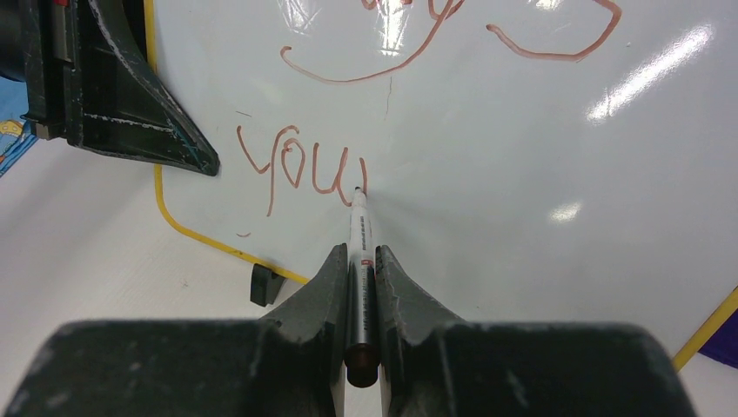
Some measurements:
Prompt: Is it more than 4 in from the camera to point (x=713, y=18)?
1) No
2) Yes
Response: 2) Yes

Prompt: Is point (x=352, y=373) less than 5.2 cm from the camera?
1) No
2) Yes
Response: 1) No

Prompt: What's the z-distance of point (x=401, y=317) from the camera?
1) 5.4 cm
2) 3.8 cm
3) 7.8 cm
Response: 3) 7.8 cm

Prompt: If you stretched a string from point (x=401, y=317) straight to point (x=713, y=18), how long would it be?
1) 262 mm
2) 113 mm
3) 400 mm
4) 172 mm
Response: 4) 172 mm

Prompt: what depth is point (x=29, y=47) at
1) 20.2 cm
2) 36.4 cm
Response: 1) 20.2 cm

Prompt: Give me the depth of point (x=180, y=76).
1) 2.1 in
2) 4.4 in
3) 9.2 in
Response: 3) 9.2 in

